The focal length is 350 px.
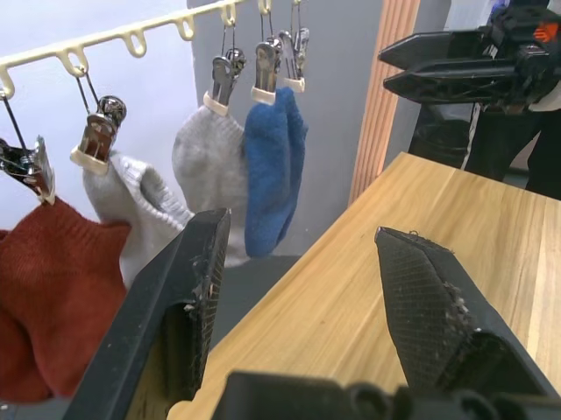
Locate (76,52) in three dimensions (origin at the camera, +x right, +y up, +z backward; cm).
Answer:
(-10.2, 8.0, -17.1)

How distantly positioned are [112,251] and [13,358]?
109mm

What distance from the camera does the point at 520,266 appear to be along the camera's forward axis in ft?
1.346

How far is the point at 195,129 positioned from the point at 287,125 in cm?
8.3

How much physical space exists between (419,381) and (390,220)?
17.46 inches

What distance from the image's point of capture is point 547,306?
36.3 cm

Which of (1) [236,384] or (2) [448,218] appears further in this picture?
(2) [448,218]

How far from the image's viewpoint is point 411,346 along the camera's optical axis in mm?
77

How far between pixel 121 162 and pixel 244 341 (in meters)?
0.231

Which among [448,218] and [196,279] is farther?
[448,218]

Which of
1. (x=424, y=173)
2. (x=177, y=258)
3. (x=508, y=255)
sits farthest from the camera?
(x=424, y=173)

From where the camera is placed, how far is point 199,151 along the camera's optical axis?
0.988ft

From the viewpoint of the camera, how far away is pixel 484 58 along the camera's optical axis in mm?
207

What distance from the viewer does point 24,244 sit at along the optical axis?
20.7cm

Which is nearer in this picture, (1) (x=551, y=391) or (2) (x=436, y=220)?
(1) (x=551, y=391)

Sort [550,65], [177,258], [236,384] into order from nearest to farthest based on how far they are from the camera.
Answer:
[236,384]
[177,258]
[550,65]

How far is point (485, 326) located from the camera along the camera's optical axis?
60 millimetres

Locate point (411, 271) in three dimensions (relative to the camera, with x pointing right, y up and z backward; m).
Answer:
(0.031, -0.015, -0.081)

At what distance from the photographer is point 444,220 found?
0.487 m

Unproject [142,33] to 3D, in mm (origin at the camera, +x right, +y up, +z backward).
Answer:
(-80, 104, -201)

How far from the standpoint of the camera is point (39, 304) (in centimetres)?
22.5

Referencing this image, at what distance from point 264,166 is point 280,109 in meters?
0.056

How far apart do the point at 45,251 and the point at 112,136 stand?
0.086 metres
